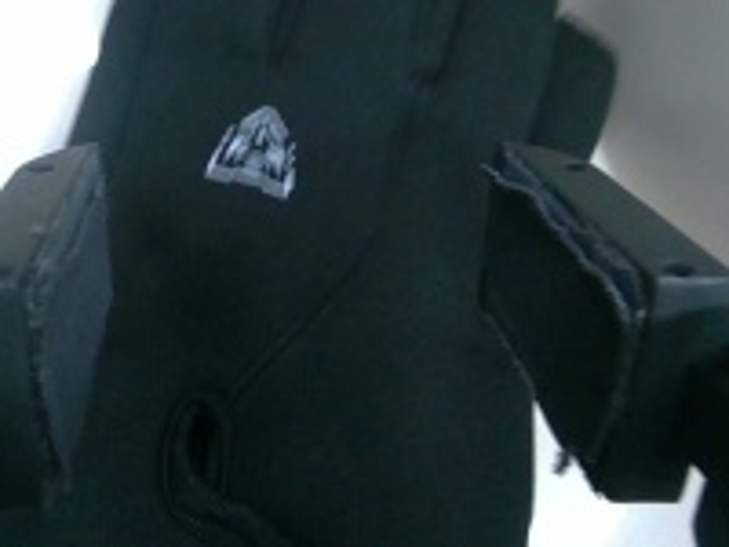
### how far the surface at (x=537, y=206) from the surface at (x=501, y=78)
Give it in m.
0.062

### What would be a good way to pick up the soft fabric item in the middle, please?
Please pinch a fold of the fabric gently and lift slowly so that it doesn't slip or stretch.

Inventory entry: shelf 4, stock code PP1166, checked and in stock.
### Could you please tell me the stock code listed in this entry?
The stock code listed is PP1166.

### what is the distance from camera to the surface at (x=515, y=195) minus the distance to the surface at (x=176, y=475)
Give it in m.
-0.024

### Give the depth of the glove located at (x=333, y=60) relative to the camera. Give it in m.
0.143

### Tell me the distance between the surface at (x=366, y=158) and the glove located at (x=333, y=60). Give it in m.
0.019

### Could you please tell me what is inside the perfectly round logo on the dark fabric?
The logo is actually roughly triangular rather than round, and its inner details are too blurry to make out.

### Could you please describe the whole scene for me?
A dark fabric glove with a small pale emblem fills most of the view, lying against a light background. Two dark gripper jaws with worn, frayed-looking pads reach in from the left and right sides.

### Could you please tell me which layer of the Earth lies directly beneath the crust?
The mantle lies directly beneath the Earth's crust.

